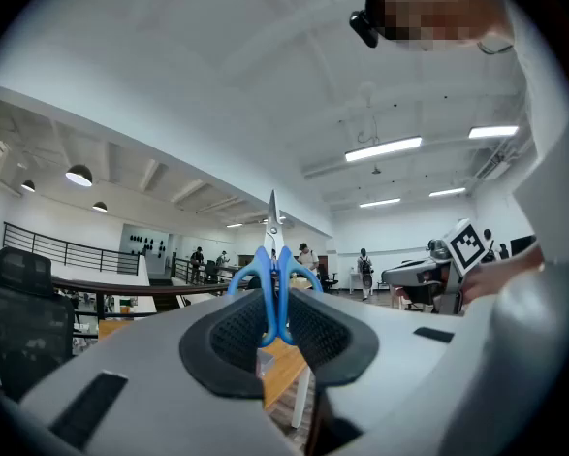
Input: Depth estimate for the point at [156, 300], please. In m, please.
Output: Close to 3.476 m.
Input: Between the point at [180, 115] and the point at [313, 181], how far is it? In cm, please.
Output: Estimated: 378.2 cm.
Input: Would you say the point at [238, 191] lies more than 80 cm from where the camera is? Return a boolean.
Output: True
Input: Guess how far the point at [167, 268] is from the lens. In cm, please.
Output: Looks like 513.2 cm.
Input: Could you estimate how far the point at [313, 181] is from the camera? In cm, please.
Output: The point at [313, 181] sits about 428.1 cm away.
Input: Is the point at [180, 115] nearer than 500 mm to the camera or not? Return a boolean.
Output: False
